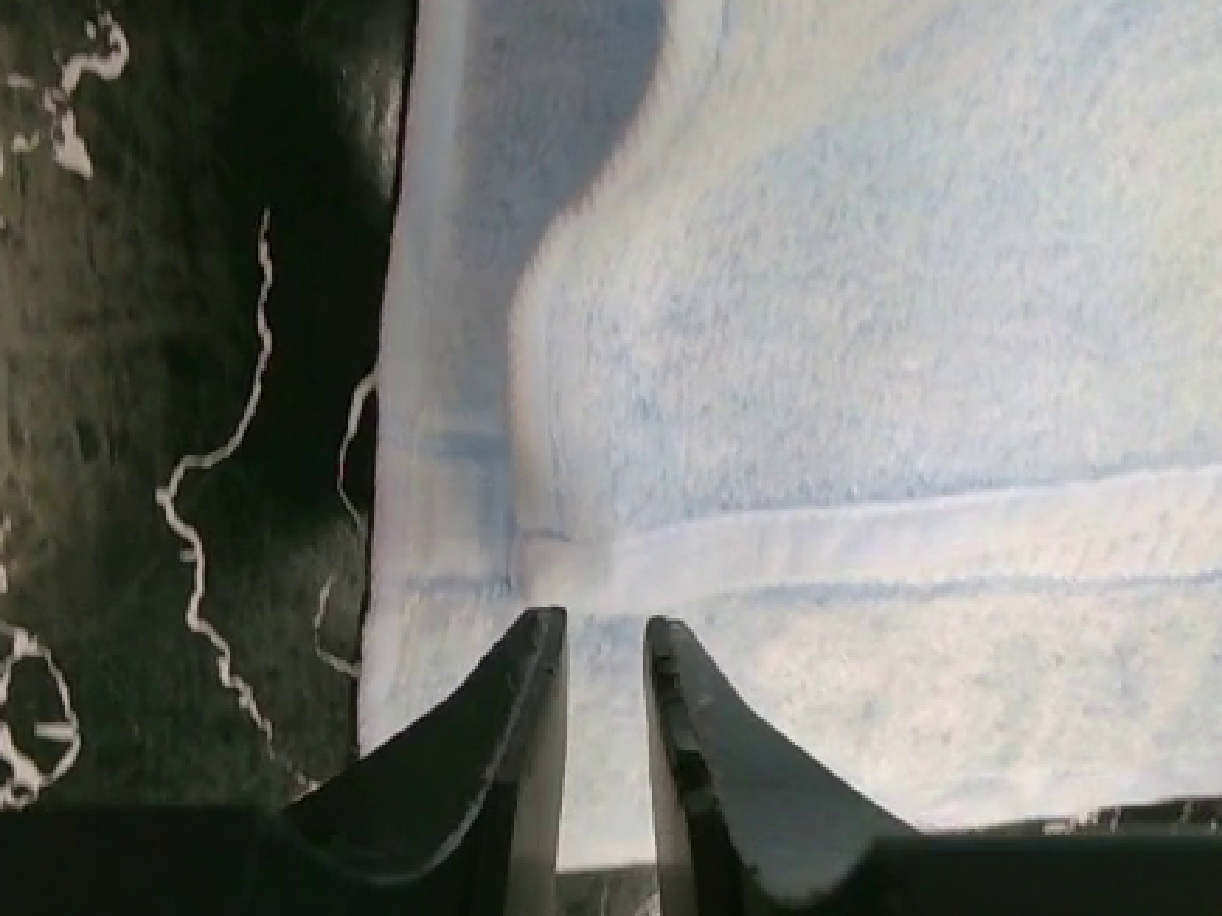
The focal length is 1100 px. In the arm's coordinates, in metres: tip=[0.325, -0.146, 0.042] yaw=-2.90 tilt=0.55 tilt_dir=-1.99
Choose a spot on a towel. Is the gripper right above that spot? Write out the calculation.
Towel: at (956, 243)
Where the gripper would land: (540, 552)
Gap right in the picture ≈ 0.068 m
Gap up in the picture ≈ 0.046 m
Picture right, in the arm's axes = (cos(yaw), sin(yaw)) = (cos(-2.90), sin(-2.90)) = (-0.971, -0.239)
Picture up, in the arm's axes = (-sin(yaw), cos(yaw)) = (0.239, -0.971)
Move = gap right * picture right + gap up * picture up = 0.068 * (-0.971, -0.239) + 0.046 * (0.239, -0.971) = (-0.055, -0.061) m
New position = tip + move = (0.325, -0.146) + (-0.055, -0.061) = (0.270, -0.207) m
Distance to move = sqrt((-0.055)^2 + (-0.061)^2) = 0.082 m
Lined up (within 0.02 m)? 0.082 >= 0.02, so no
